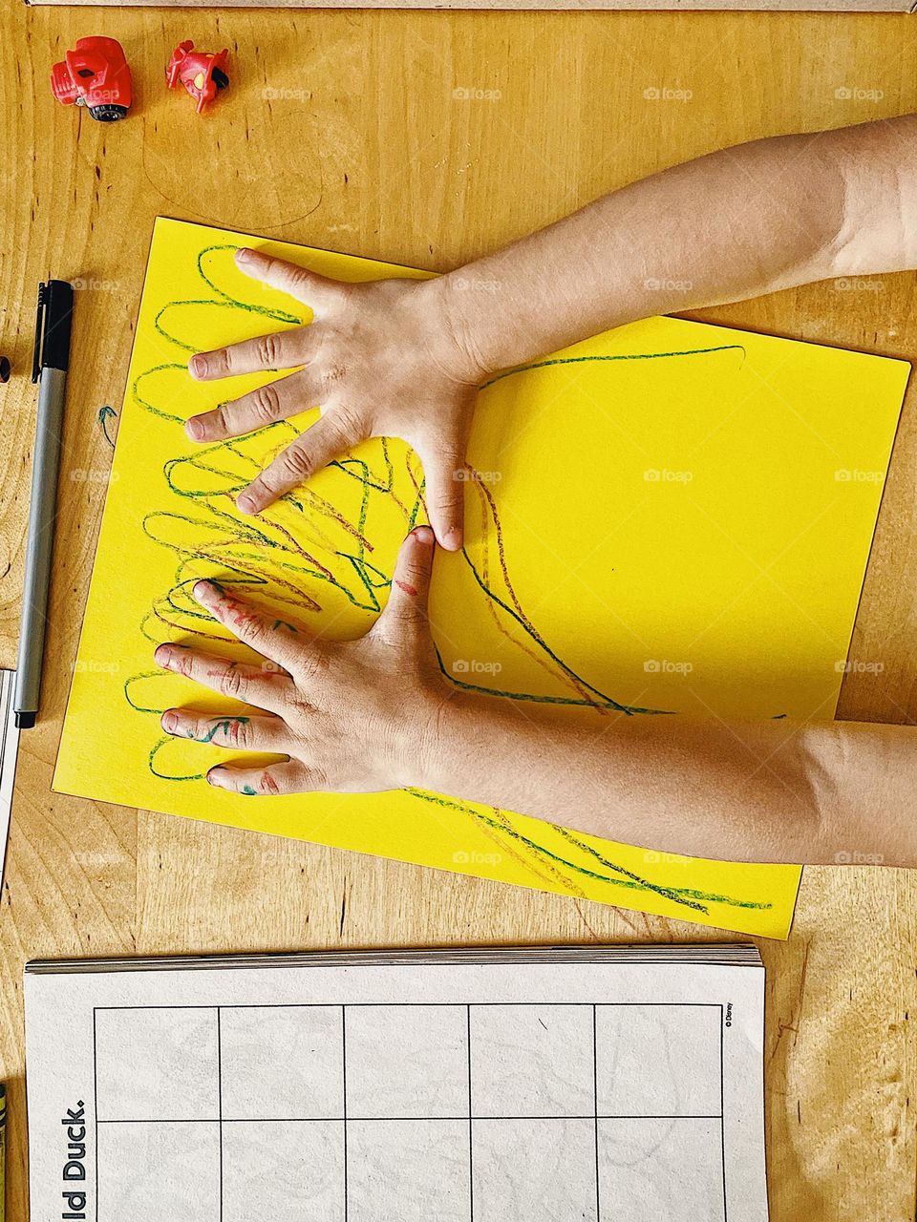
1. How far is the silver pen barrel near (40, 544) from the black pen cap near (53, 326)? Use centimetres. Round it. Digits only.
8
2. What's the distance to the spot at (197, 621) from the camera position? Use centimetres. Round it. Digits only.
45
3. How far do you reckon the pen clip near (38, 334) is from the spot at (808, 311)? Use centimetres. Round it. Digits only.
28
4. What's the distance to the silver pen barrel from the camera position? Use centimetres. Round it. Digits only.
45
